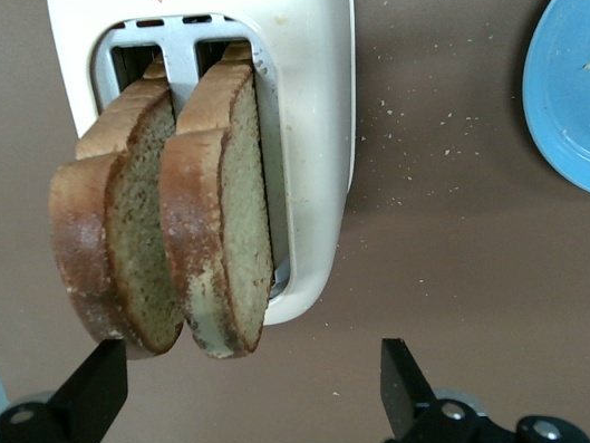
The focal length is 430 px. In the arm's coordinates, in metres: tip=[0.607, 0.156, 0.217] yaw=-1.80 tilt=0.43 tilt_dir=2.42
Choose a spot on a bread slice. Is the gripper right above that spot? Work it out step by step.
Bread slice: pixel (213, 213)
Where the gripper would land: (257, 340)
Offset right in the image: about -0.008 m
Offset up in the image: about 0.063 m
Image right, in the arm's axes = (cos(yaw), sin(yaw)) = (cos(-1.80), sin(-1.80)) = (-0.227, -0.974)
Image up, in the arm's axes = (-sin(yaw), cos(yaw)) = (0.974, -0.227)
Move = offset right * image right + offset up * image up = -0.008 * (-0.227, -0.974) + 0.063 * (0.974, -0.227) = (0.063, -0.007) m
New position = tip + move = (0.607, 0.156) + (0.063, -0.007) = (0.670, 0.149) m
Distance to move = sqrt(0.063^2 + (-0.007)^2) = 0.063 m
Lined up (within 0.02 m)? 0.063 >= 0.02, so no
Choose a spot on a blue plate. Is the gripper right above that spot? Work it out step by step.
Blue plate: pixel (580, 73)
Where the gripper would land: (257, 340)
Offset right in the image: about 0.176 m
Offset up in the image: about 0.061 m
Image right, in the arm's axes = (cos(yaw), sin(yaw)) = (cos(-1.80), sin(-1.80)) = (-0.227, -0.974)
Image up, in the arm's axes = (-sin(yaw), cos(yaw)) = (0.974, -0.227)
Move = offset right * image right + offset up * image up = 0.176 * (-0.227, -0.974) + 0.061 * (0.974, -0.227) = (0.019, -0.185) m
New position = tip + move = (0.607, 0.156) + (0.019, -0.185) = (0.626, -0.029) m
Distance to move = sqrt(0.019^2 + (-0.185)^2) = 0.186 m
Lined up (within 0.02 m)? 0.186 >= 0.02, so no
